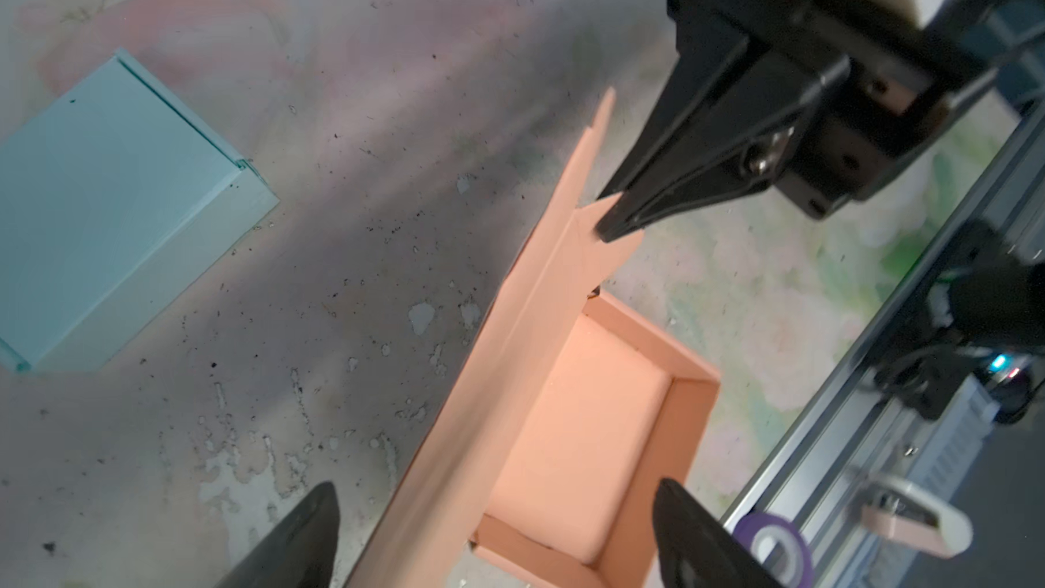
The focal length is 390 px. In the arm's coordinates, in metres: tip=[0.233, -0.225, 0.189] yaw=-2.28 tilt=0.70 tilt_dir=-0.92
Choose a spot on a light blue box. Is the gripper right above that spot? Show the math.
Light blue box: pixel (109, 202)
Spot straight below the gripper: (442, 412)
Offset right in the picture ≈ -0.195 m
Offset up in the picture ≈ 0.116 m
Picture right, in the arm's axes = (cos(yaw), sin(yaw)) = (cos(-2.28), sin(-2.28)) = (-0.651, -0.759)
Picture up, in the arm's axes = (-sin(yaw), cos(yaw)) = (0.759, -0.651)
Move = offset right * picture right + offset up * picture up = -0.195 * (-0.651, -0.759) + 0.116 * (0.759, -0.651) = (0.215, 0.072) m
Target = tip + move = (0.233, -0.225) + (0.215, 0.072) = (0.448, -0.153) m
Length of the move = sqrt(0.215^2 + 0.072^2) = 0.227 m
Lined up (within 0.02 m)? 0.227 >= 0.02, so no
